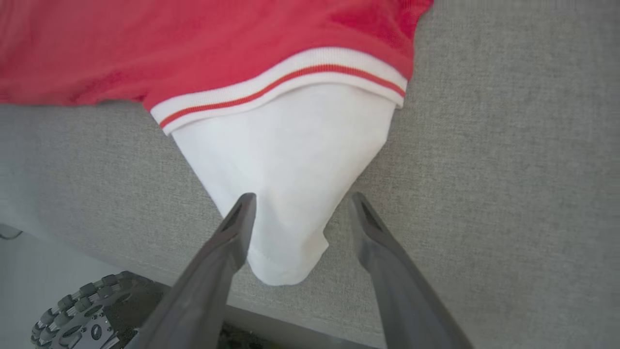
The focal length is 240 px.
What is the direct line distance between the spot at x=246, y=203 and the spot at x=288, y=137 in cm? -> Approximately 3.7 cm.
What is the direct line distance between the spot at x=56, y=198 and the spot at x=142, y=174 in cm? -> Approximately 9.4 cm.
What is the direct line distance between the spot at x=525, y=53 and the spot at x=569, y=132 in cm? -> Approximately 4.3 cm.
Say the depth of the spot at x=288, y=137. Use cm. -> Approximately 11.2 cm.
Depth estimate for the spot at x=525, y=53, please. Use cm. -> Approximately 11.1 cm.
